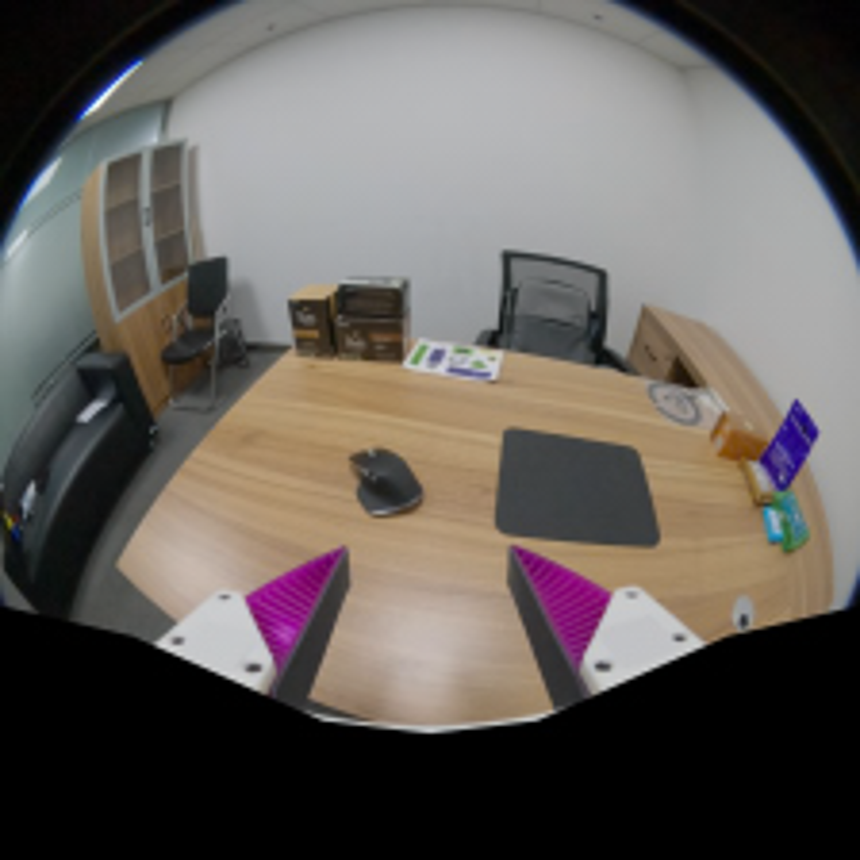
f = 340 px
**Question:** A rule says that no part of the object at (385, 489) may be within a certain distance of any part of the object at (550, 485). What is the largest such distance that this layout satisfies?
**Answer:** approximately 9.9 cm

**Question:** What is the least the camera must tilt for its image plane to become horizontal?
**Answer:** approximately 48 deg

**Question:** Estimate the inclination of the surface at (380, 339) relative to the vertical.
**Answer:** approximately 0 deg

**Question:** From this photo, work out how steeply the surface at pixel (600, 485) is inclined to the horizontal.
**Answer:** approximately 0 deg

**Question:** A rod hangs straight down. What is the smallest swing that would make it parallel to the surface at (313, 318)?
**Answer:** approximately 1 deg

